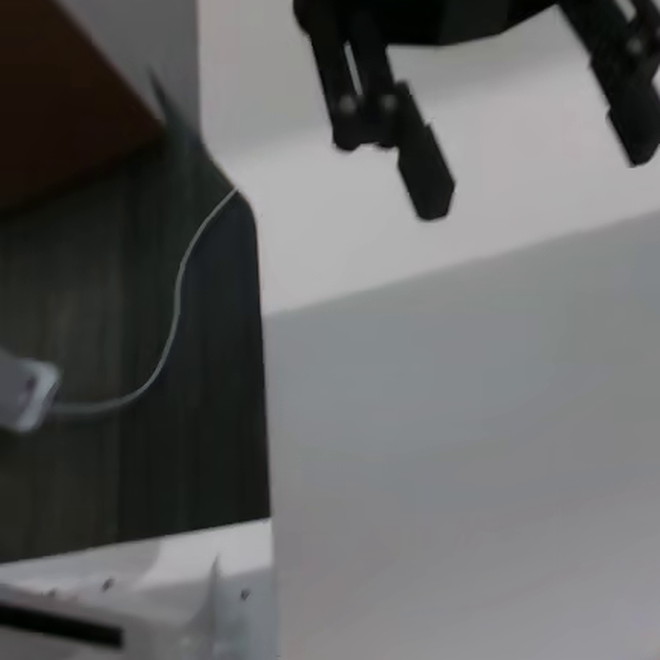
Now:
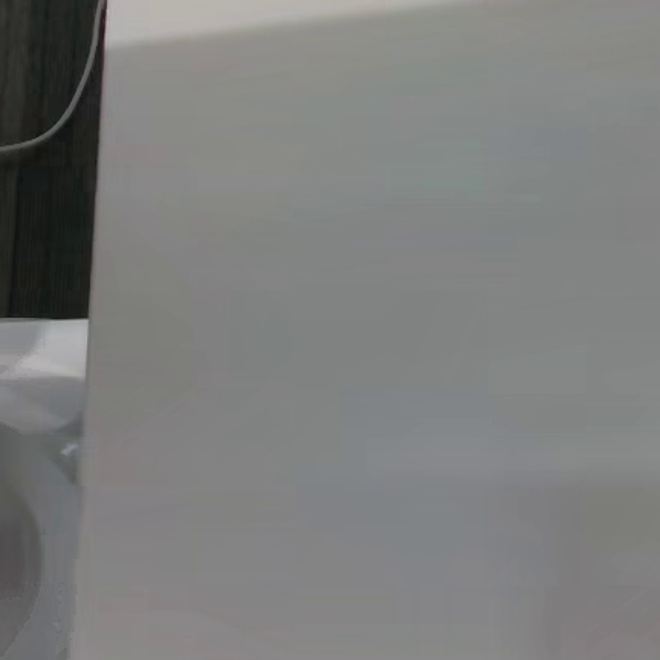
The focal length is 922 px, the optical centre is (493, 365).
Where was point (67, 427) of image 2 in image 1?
[194, 622]
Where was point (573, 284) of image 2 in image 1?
[569, 407]
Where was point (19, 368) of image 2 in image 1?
[143, 581]
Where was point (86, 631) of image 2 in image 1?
out of view
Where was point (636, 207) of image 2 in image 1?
[600, 355]
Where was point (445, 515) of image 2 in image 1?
[508, 560]
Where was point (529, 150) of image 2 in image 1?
[530, 331]
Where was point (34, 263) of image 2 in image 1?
[137, 498]
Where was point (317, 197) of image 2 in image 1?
[404, 378]
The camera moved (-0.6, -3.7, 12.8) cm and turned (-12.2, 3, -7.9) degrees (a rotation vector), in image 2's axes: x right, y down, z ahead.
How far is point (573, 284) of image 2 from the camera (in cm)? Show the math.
In image 1: (569, 407)
Lens distortion: small
With the camera's turn undone = (569, 407) rotated by (12.2, -3, 7.9) degrees = (528, 217)
Parallax in y = 217 - 284 = -67 px
Pixels from centre = 217 - 365 = -148 px
Depth = (focal length × move down - pixels from centre × move ahead) / parallax = (922 × (-3.7) - (-148) × 12.8) / (-67) = (-3411.4 - (-1894.4)) / (-67) = -1517 / (-67) = 22.6 cm
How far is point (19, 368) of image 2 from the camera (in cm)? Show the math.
In image 1: (143, 581)
Lens distortion: small
With the camera's turn undone = (143, 581) rotated by (12.2, -3, 7.9) degrees = (82, 331)
Parallax in x = 82 - 19 = 63 px
Pixels from centre = 82 - 493 = -411 px
Depth = (focal length × move right - pixels from centre × move ahead) / parallax = (922 × (-0.6) - (-411) × 12.8) / 63 = (-553.2 - (-5260.8)) / 63 = 4707.6 / 63 = 74.7 cm
